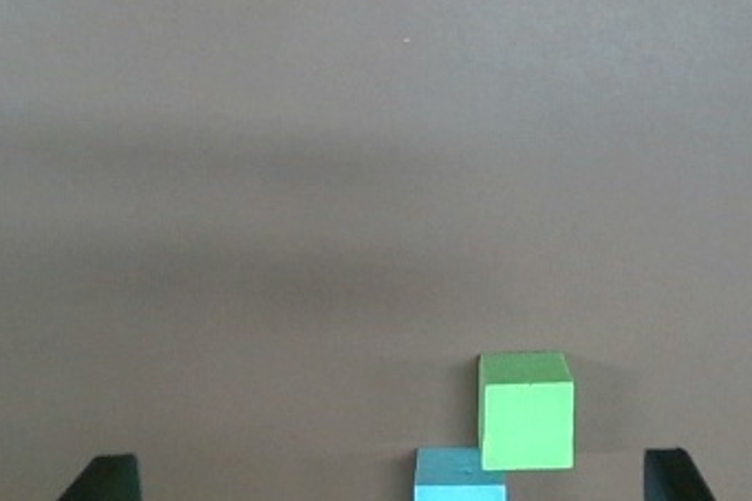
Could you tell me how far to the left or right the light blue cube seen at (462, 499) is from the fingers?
Right by 2.2 centimetres
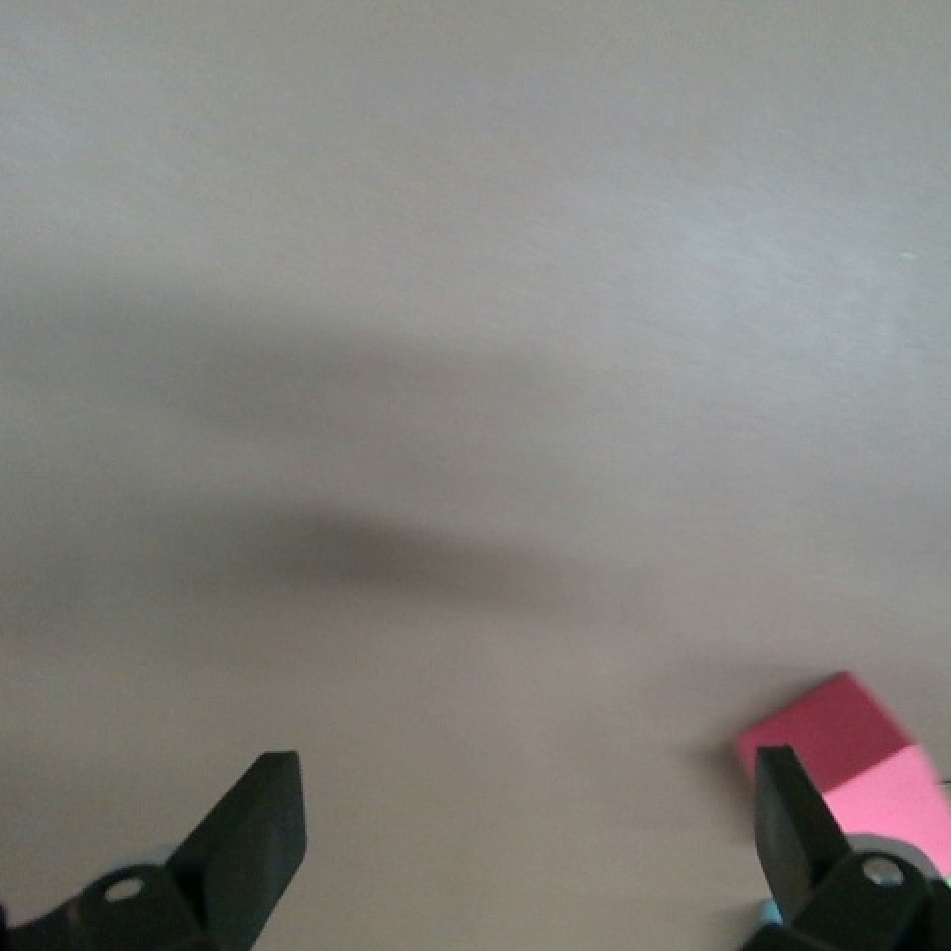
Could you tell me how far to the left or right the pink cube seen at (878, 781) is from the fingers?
Right by 12.3 centimetres
